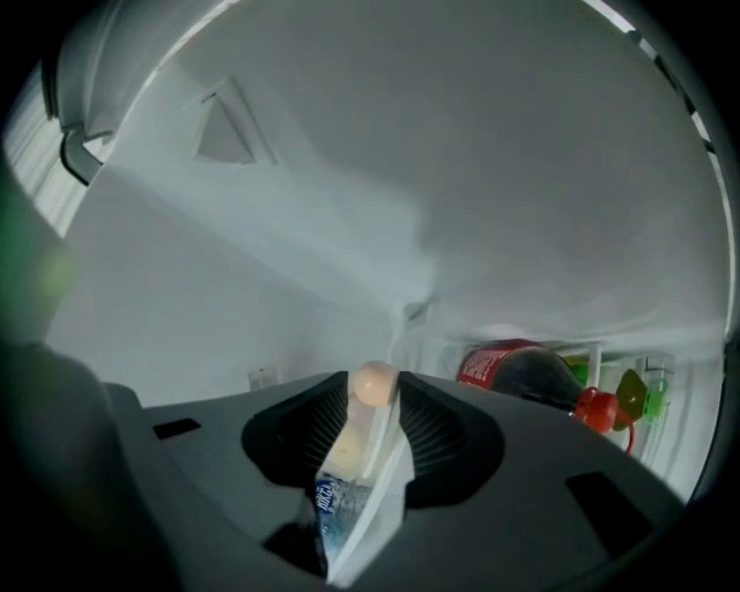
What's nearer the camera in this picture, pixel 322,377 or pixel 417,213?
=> Pixel 417,213
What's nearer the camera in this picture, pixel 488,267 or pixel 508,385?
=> Pixel 488,267
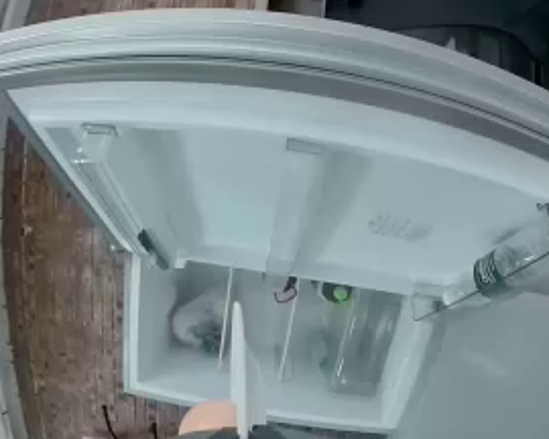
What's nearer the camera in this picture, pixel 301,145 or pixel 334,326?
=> Pixel 301,145
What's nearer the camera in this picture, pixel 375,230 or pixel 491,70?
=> Pixel 491,70
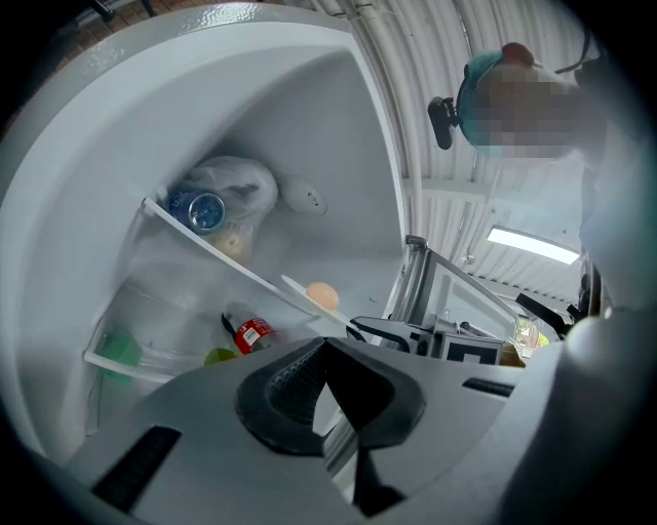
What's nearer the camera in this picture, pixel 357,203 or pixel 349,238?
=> Pixel 357,203
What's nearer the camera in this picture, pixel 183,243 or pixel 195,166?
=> Pixel 195,166
